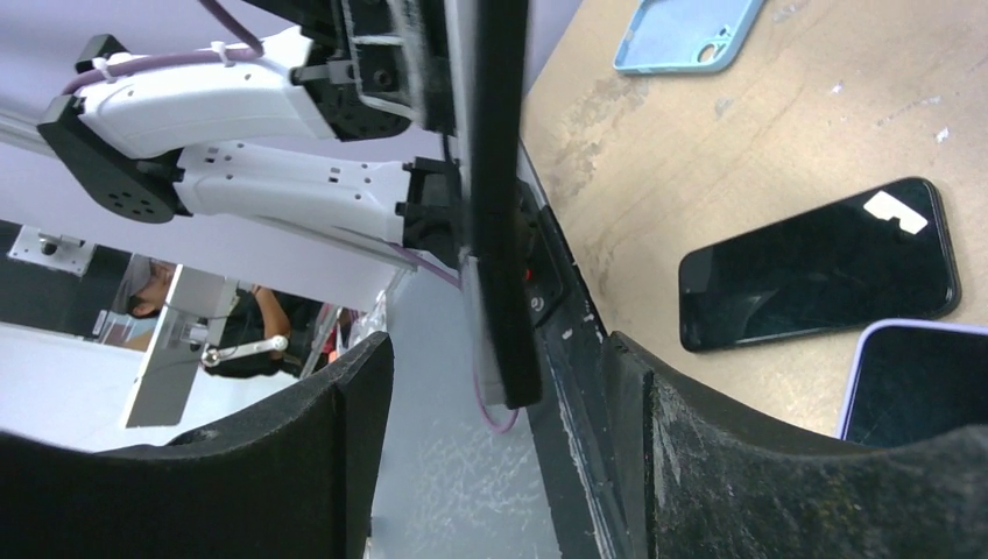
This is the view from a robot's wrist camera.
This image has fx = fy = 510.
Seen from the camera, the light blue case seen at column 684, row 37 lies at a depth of 42.2 cm.
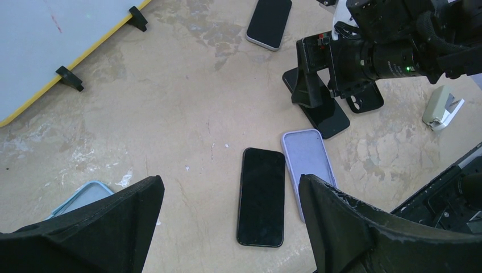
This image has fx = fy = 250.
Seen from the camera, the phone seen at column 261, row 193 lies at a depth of 37.3 cm.
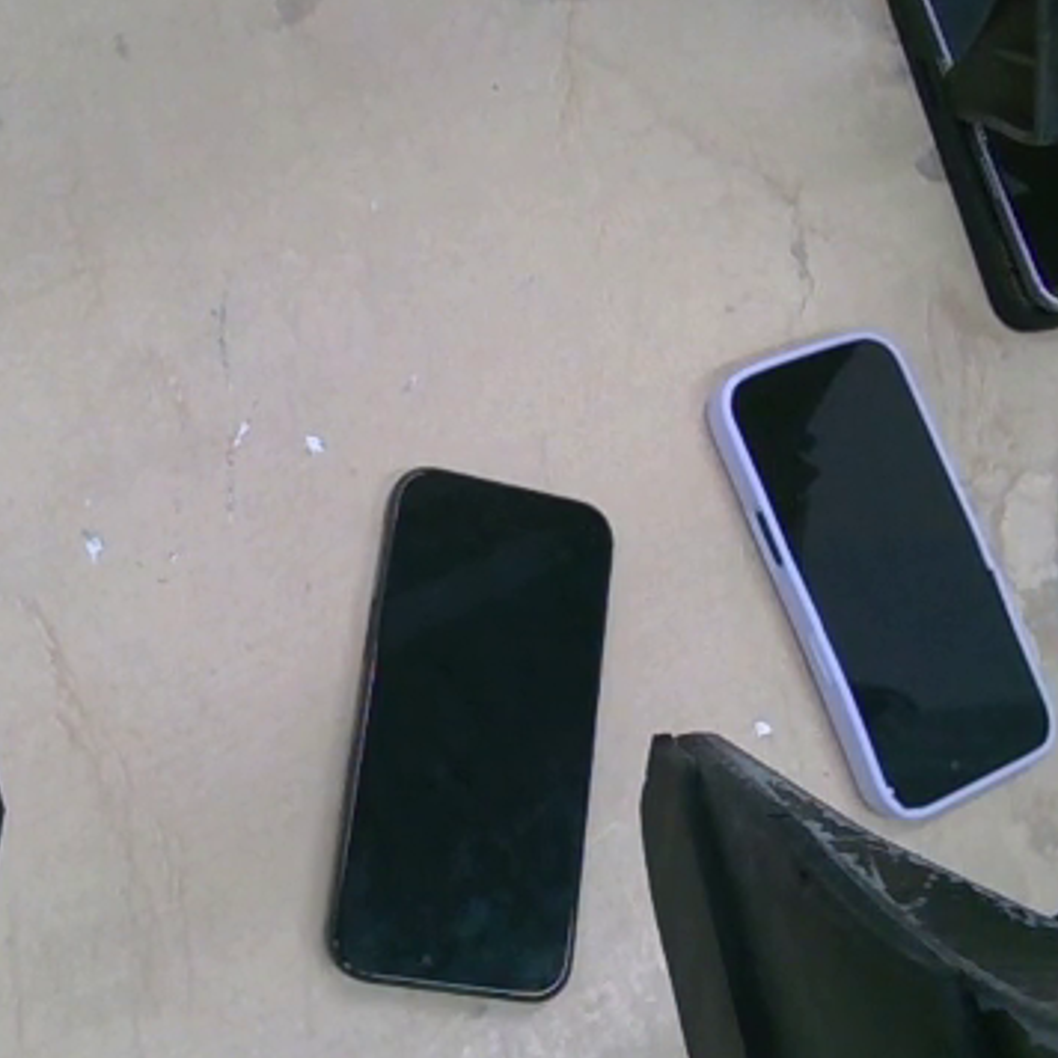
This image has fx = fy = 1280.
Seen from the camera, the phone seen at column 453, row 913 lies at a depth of 35.1 cm.
